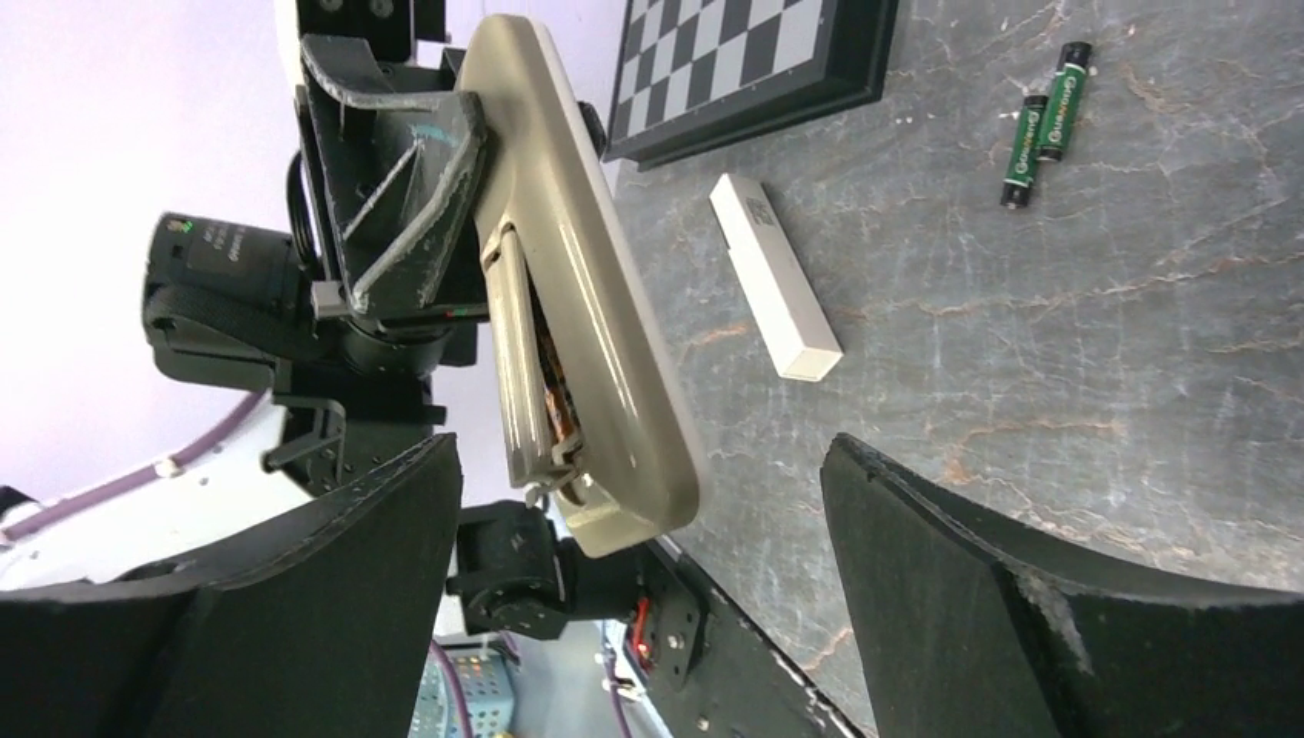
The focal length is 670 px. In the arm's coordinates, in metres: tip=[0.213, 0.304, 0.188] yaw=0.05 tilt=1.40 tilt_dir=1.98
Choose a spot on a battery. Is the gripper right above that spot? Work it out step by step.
Battery: at (1020, 172)
Spot straight below the gripper: (641, 445)
Error right in the image ≈ -0.006 m, after correcting for the viewing angle (in raw pixels, the point is right of the landing spot)
Error up in the image ≈ 0.123 m
Image right, in the arm's axes = (cos(yaw), sin(yaw)) = (cos(0.05), sin(0.05)) = (0.999, 0.050)
Image up, in the arm's axes = (-sin(yaw), cos(yaw)) = (-0.050, 0.999)
Move = error right × image right + error up × image up = -0.006 × (0.999, 0.050) + 0.123 × (-0.050, 0.999) = (-0.012, 0.123) m
New position = tip + move = (0.213, 0.304) + (-0.012, 0.123) = (0.201, 0.427) m
Length of the move = √((-0.012)² + 0.123²) = 0.124 m
Lined up (within 0.02 m)? 0.124 ≥ 0.02, so no
